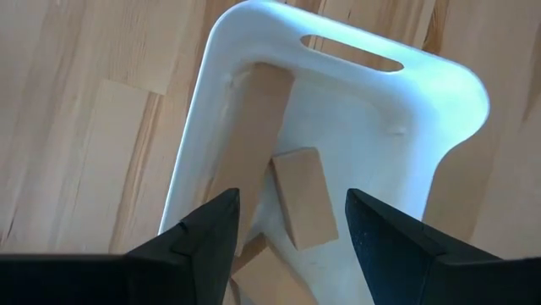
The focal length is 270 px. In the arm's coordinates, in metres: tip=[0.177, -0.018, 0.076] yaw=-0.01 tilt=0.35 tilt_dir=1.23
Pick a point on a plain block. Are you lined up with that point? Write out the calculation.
Plain block: pixel (303, 196)
Where the gripper would land: (275, 183)
Gap right in the image ≈ 0.018 m
Gap up in the image ≈ -0.009 m
Image right, in the arm's axes = (cos(yaw), sin(yaw)) = (cos(-0.01), sin(-0.01)) = (1.000, -0.010)
Image up, in the arm's axes = (-sin(yaw), cos(yaw)) = (0.010, 1.000)
Move = gap right × image right + gap up × image up = 0.018 × (1.000, -0.010) + (-0.009) × (0.010, 1.000) = (0.018, -0.009) m
Goal = tip + move = (0.177, -0.018) + (0.018, -0.009) = (0.195, -0.027) m
Distance to move = √(0.018² + (-0.009)²) = 0.02012 m
Lined up (within 0.02 m)? 0.02012 ≥ 0.02, so no
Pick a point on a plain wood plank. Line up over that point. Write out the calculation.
Plain wood plank: pixel (254, 135)
Where the gripper would land: (275, 183)
Gap right in the image ≈ -0.014 m
Gap up in the image ≈ 0.031 m
Image right, in the arm's axes = (cos(yaw), sin(yaw)) = (cos(-0.01), sin(-0.01)) = (1.000, -0.010)
Image up, in the arm's axes = (-sin(yaw), cos(yaw)) = (0.010, 1.000)
Move = gap right × image right + gap up × image up = -0.014 × (1.000, -0.010) + 0.031 × (0.010, 1.000) = (-0.014, 0.031) m
Goal = tip + move = (0.177, -0.018) + (-0.014, 0.031) = (0.163, 0.013) m
Distance to move = √((-0.014)² + 0.031²) = 0.034 m
Already lined up (within 0.02 m)? 0.034 ≥ 0.02, so no
